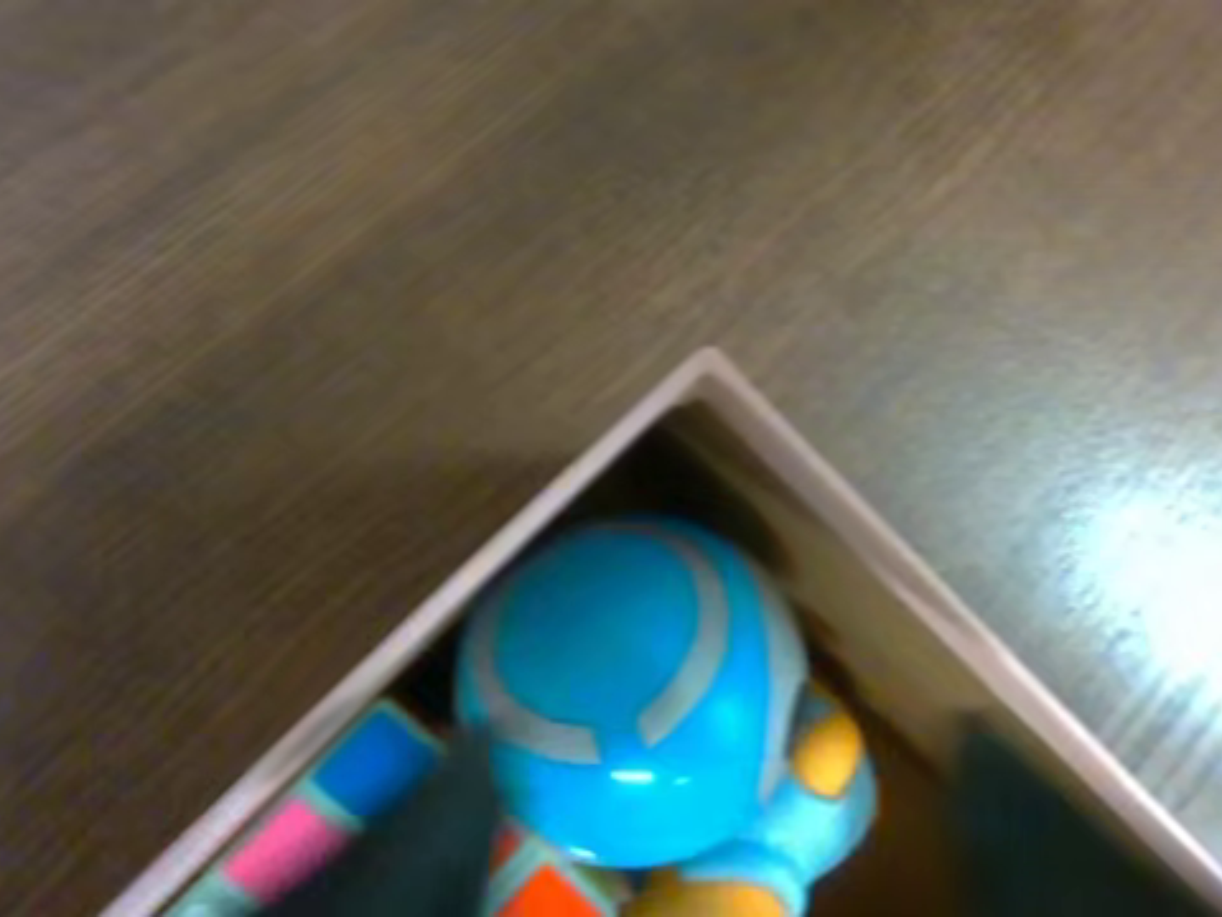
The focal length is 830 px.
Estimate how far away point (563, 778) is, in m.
0.137
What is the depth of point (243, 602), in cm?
18.7
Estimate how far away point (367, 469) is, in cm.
19.8
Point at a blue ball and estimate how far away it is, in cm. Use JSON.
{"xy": [635, 658], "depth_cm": 14.1}
